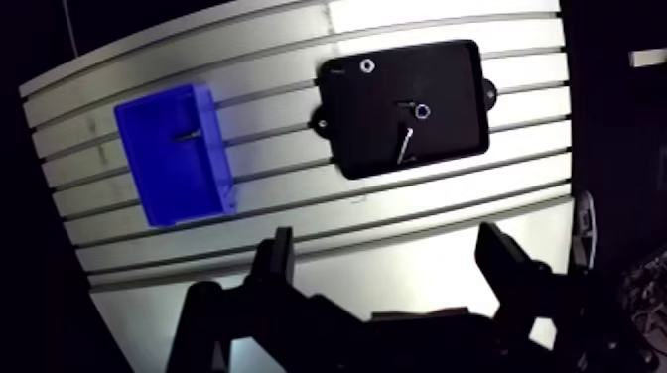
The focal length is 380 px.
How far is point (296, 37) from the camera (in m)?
0.430
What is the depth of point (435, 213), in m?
0.514
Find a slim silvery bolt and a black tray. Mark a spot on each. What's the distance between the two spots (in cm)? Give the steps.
Slim silvery bolt: at (406, 143), depth ≈ 46.2 cm
Black tray: at (453, 93), depth ≈ 45.1 cm
Offset across the image ≈ 8.9 cm
Depth offset = 46.2 - 45.1 = 1.1 cm
Straight-line distance = √(offset across the image² + depth offset²) = √(8.9² + 1.1²) = 9.0 cm
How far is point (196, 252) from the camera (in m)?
0.525
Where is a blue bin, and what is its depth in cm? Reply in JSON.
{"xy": [169, 184], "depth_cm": 48.5}
